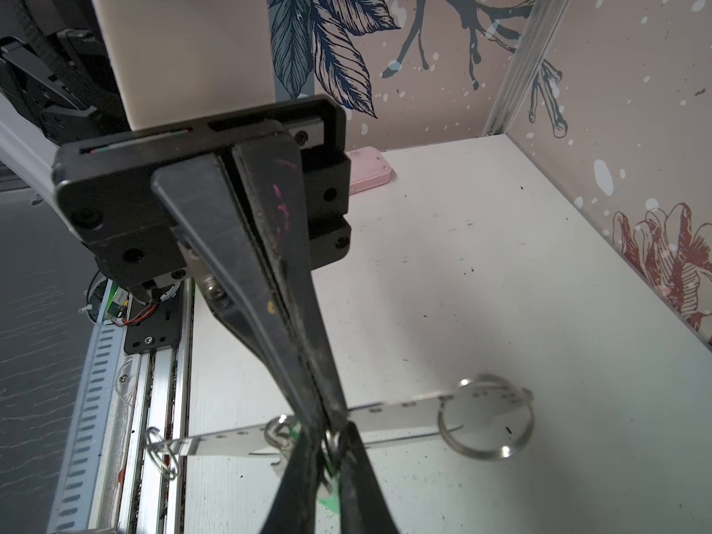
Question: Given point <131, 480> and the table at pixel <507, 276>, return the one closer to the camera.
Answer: point <131, 480>

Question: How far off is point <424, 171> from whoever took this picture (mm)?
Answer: 663

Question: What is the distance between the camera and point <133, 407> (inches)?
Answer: 14.3

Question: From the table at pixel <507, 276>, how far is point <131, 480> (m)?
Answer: 0.572

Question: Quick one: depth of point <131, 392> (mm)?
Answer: 371

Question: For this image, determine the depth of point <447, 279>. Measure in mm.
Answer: 511

